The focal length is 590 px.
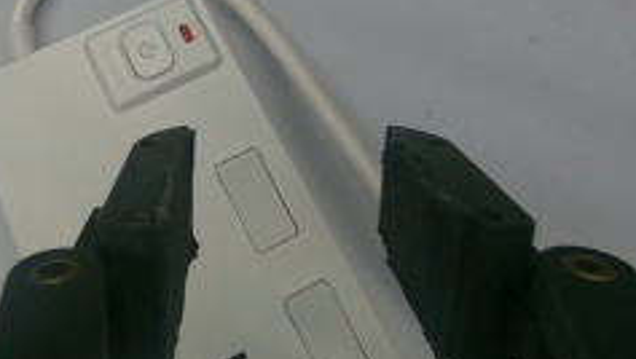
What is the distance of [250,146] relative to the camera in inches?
6.97

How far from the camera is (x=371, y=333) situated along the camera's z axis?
0.169 m

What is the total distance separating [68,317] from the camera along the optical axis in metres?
0.062

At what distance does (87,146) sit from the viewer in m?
0.171

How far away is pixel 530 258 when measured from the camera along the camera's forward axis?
0.080 metres

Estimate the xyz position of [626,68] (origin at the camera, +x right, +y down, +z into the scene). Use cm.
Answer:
(11.0, -4.1, 22.4)

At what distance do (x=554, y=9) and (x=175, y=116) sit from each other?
0.147 meters

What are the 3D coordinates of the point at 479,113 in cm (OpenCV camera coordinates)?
(5.6, -2.4, 21.4)

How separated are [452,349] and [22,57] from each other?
0.158 metres

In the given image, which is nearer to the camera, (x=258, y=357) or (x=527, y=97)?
(x=258, y=357)

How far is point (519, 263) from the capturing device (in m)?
0.080

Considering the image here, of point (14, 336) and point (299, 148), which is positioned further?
point (299, 148)

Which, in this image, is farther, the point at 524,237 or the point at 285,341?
the point at 285,341

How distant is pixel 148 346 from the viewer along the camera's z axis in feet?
0.244

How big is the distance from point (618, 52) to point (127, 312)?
0.694 ft

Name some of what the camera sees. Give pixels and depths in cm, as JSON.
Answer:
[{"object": "red light", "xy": [189, 30], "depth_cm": 18.1}, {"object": "power button", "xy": [148, 54], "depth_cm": 17.7}]

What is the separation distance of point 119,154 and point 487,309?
12.5 cm

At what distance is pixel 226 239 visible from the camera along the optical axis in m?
0.170
